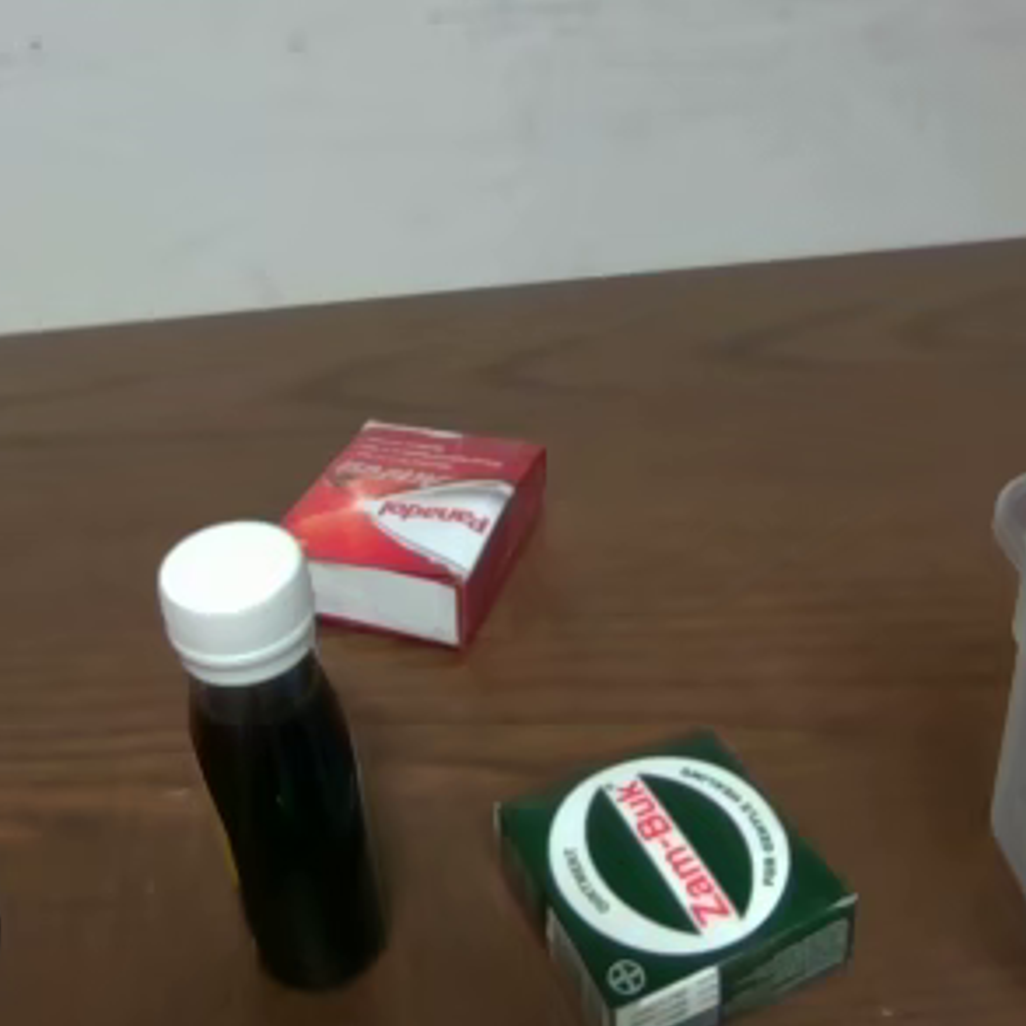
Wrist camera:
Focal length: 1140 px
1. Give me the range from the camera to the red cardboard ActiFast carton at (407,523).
Its depth is about 14.6 inches.
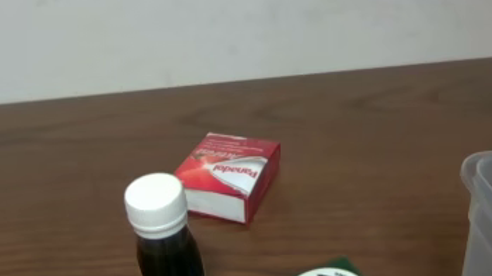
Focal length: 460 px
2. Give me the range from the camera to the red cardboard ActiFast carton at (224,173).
Its depth is about 14.6 inches.
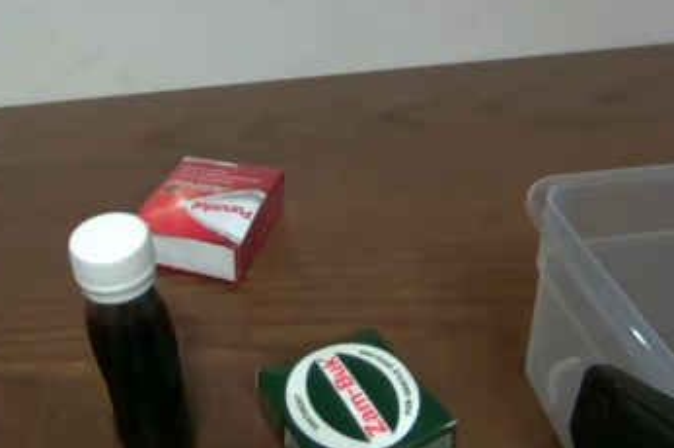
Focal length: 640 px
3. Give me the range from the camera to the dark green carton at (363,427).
Its depth is about 9.9 inches.
